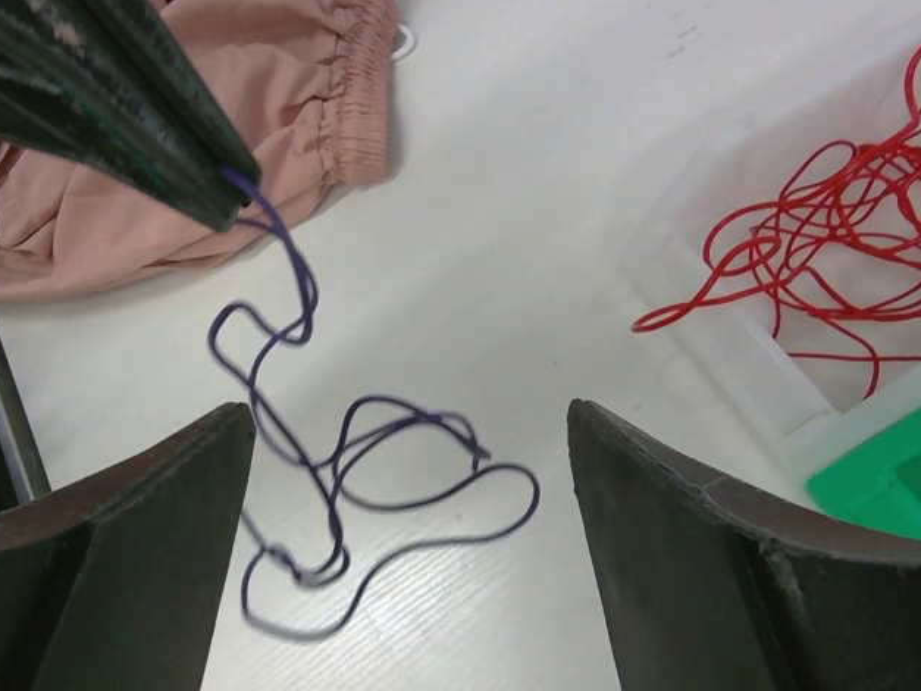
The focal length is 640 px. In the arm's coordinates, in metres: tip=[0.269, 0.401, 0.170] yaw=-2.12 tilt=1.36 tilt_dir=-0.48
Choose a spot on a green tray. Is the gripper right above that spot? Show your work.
Green tray: pixel (898, 488)
Spot straight below the gripper: (508, 528)
Gap right in the picture ≈ 0.138 m
Gap up in the picture ≈ -0.003 m
Picture right, in the arm's axes = (cos(yaw), sin(yaw)) = (cos(-2.12), sin(-2.12)) = (-0.522, -0.853)
Picture up, in the arm's axes = (-sin(yaw), cos(yaw)) = (0.853, -0.522)
Move = gap right × picture right + gap up × picture up = 0.138 × (-0.522, -0.853) + (-0.003) × (0.853, -0.522) = (-0.075, -0.116) m
Goal = tip + move = (0.269, 0.401) + (-0.075, -0.116) = (0.194, 0.285) m
Distance to move = √((-0.075)² + (-0.116)²) = 0.138 m
Lined up (within 0.02 m)? 0.138 ≥ 0.02, so no
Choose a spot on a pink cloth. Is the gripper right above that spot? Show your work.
Pink cloth: pixel (37, 231)
Spot straight below the gripper: (508, 528)
Gap right in the picture ≈ -0.301 m
Gap up in the picture ≈ 0.205 m
Picture right, in the arm's axes = (cos(yaw), sin(yaw)) = (cos(-2.12), sin(-2.12)) = (-0.522, -0.853)
Picture up, in the arm's axes = (-sin(yaw), cos(yaw)) = (0.853, -0.522)
Move = gap right × picture right + gap up × picture up = -0.301 × (-0.522, -0.853) + 0.205 × (0.853, -0.522) = (0.332, 0.150) m
Goal = tip + move = (0.269, 0.401) + (0.332, 0.150) = (0.601, 0.551) m
Distance to move = √(0.332² + 0.150²) = 0.364 m
Lined up (within 0.02 m)? 0.364 ≥ 0.02, so no
